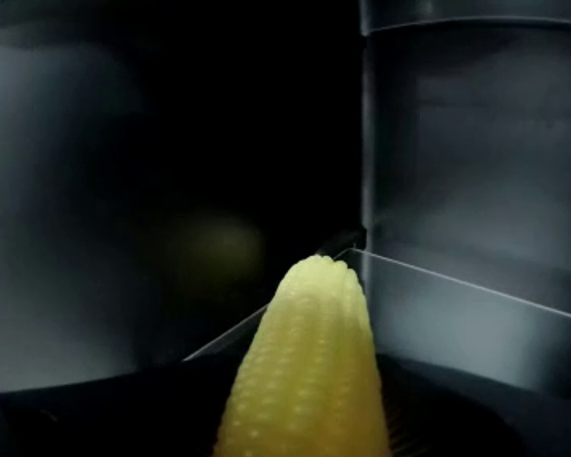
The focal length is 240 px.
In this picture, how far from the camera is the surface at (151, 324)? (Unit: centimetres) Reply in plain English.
Around 13.2 centimetres.
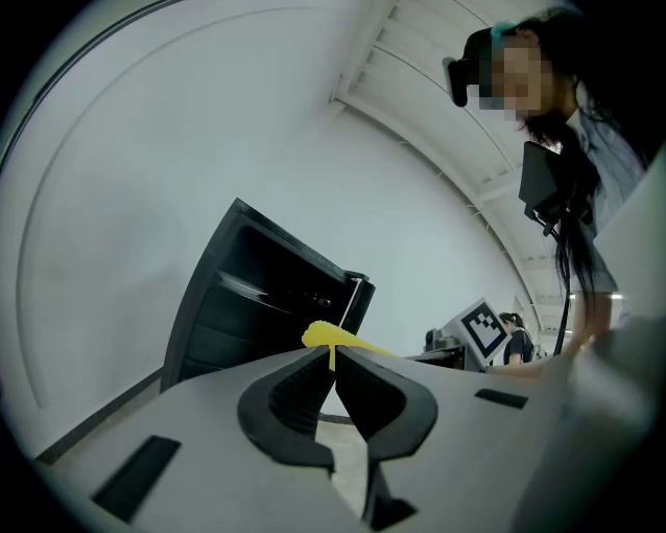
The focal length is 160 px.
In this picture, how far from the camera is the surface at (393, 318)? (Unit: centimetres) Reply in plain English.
Around 115.8 centimetres.
